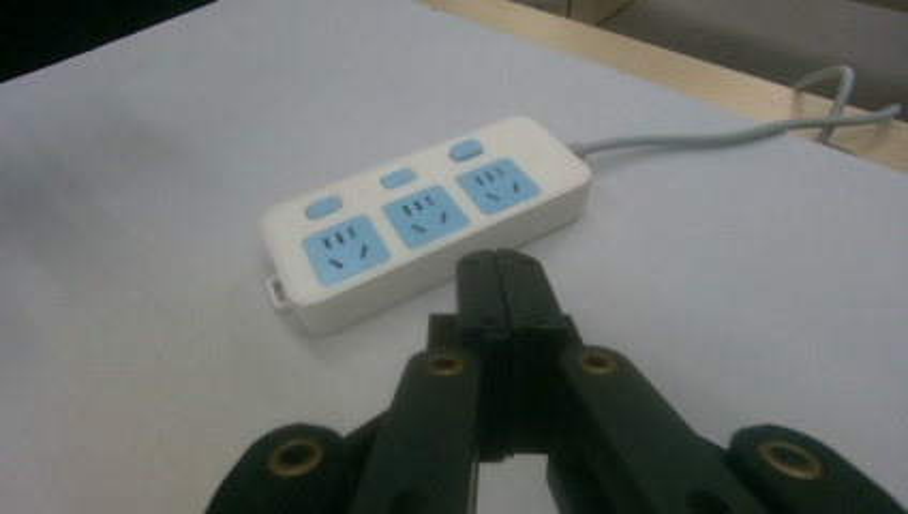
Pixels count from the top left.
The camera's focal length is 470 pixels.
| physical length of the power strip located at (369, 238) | 176 mm |
